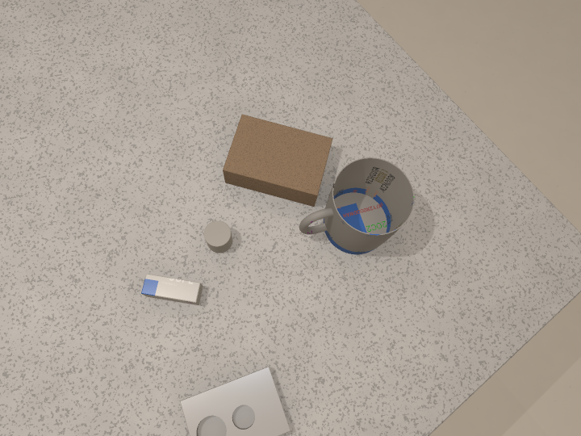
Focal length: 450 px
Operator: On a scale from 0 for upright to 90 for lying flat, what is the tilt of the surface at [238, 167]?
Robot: About 90 degrees
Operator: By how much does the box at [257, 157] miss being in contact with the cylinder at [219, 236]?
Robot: About 6.2 centimeters
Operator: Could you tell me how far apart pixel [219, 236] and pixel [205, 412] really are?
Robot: About 19.8 centimeters
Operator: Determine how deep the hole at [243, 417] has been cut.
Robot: About 0.9 centimeters
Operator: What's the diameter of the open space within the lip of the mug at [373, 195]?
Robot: About 8.9 centimeters
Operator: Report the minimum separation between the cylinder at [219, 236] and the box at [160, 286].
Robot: About 4.5 centimeters
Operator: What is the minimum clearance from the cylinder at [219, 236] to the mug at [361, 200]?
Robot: About 8.3 centimeters
